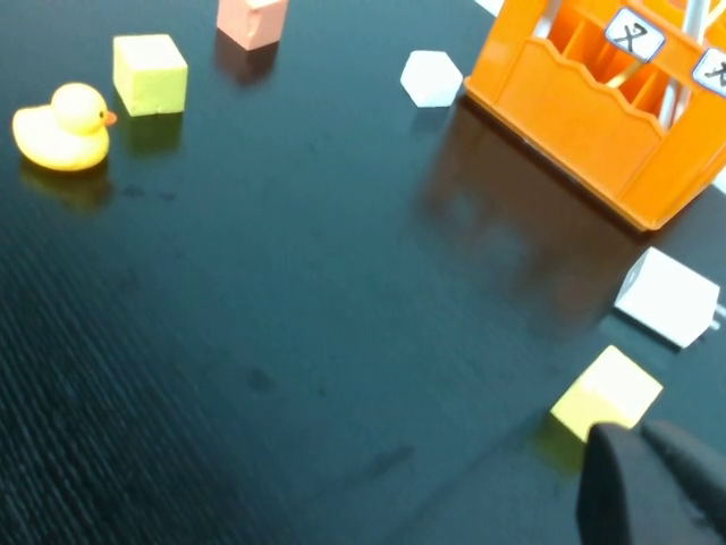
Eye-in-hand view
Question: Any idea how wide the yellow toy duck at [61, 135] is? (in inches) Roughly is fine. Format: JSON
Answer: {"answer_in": 2}

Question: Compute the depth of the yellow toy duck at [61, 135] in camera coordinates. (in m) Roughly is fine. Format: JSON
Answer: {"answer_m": 0.37}

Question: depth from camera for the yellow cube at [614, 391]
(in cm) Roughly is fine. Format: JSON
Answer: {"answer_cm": 35}

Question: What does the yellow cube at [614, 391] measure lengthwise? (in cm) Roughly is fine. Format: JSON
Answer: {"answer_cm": 5}

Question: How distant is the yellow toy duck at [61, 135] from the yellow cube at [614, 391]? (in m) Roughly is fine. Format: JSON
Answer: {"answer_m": 0.32}

